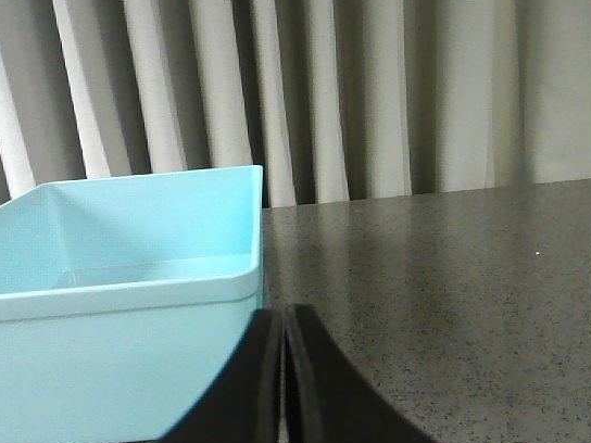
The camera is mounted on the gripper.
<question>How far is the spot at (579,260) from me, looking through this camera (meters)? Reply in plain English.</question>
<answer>The camera depth at the spot at (579,260) is 0.517 m.</answer>
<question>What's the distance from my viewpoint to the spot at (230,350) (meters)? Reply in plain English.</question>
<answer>The range from the camera to the spot at (230,350) is 0.292 m.</answer>
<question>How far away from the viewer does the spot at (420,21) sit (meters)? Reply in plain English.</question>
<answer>The camera sees the spot at (420,21) at a depth of 0.738 m.</answer>
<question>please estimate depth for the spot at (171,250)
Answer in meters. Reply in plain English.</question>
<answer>The camera depth at the spot at (171,250) is 0.598 m.</answer>
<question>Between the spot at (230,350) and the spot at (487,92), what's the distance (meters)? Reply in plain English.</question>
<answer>A straight line from the spot at (230,350) to the spot at (487,92) would be 0.592 m long.</answer>
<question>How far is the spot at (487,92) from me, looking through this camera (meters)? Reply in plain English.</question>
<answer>Seen from the camera, the spot at (487,92) lies at a depth of 0.738 m.</answer>
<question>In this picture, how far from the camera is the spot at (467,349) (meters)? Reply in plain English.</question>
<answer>The camera is separated from the spot at (467,349) by 0.385 m.</answer>
